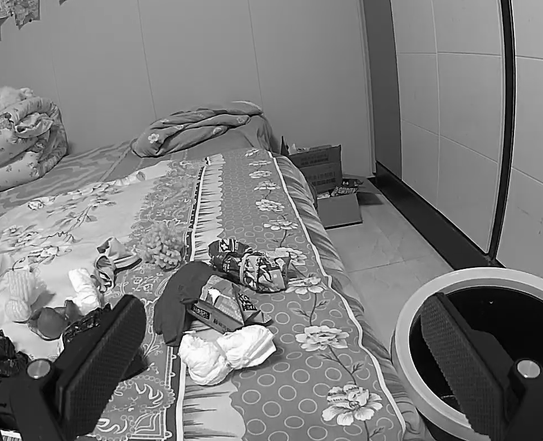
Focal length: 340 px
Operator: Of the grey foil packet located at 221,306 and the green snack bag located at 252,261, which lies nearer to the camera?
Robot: Of the two, the grey foil packet located at 221,306 and the green snack bag located at 252,261, the one nearest the camera is the grey foil packet.
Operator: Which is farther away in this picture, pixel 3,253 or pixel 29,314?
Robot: In terms of distance to the camera, between pixel 3,253 and pixel 29,314 the larger belongs to pixel 3,253.
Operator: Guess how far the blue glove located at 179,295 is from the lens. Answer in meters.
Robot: The blue glove located at 179,295 is at a depth of 0.349 m.
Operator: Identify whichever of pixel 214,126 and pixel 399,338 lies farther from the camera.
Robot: Of pixel 214,126 and pixel 399,338, the more remote from the camera is pixel 214,126.
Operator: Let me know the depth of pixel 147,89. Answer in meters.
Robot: Pixel 147,89 has a depth from the camera of 1.710 m.
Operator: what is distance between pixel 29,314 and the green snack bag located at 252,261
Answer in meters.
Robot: distance from pixel 29,314 to the green snack bag located at 252,261 is roughly 0.332 m
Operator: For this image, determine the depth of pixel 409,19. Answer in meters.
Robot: The range from the camera to pixel 409,19 is 1.129 m.
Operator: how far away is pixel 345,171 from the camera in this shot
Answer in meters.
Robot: The camera depth at pixel 345,171 is 1.994 m.
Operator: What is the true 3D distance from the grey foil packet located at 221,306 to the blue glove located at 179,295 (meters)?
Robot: Taking depth into account, the grey foil packet located at 221,306 and the blue glove located at 179,295 are 0.056 m apart.
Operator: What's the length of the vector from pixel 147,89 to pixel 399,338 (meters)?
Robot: The estimated distance from pixel 399,338 to pixel 147,89 is 1.812 m.
